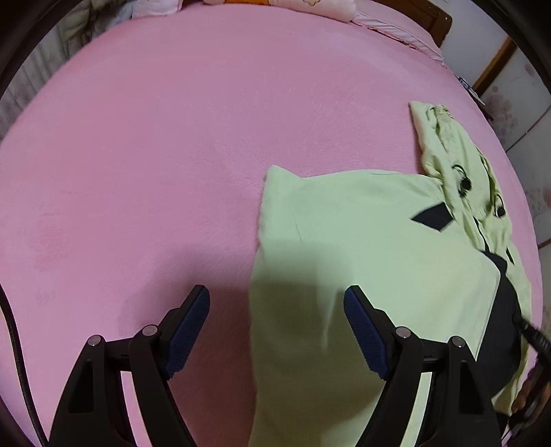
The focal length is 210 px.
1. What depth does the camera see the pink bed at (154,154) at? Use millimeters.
164
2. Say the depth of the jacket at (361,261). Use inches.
5.7
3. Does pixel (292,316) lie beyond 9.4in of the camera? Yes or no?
no
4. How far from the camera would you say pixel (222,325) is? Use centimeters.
11.9
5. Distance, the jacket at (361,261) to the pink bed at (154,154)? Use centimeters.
19.7
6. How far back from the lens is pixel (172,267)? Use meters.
0.126
